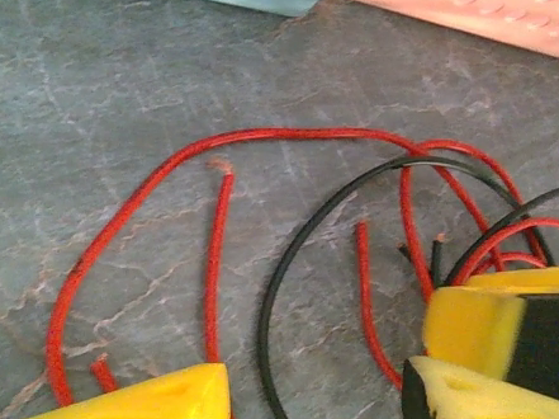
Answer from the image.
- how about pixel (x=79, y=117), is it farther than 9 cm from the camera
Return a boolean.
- True
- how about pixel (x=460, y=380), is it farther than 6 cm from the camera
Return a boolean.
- True
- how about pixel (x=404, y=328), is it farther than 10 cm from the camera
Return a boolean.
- True
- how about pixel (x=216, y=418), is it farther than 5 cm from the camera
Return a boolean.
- True
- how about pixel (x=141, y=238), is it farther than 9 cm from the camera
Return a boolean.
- True
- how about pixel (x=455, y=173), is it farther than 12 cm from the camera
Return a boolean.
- True
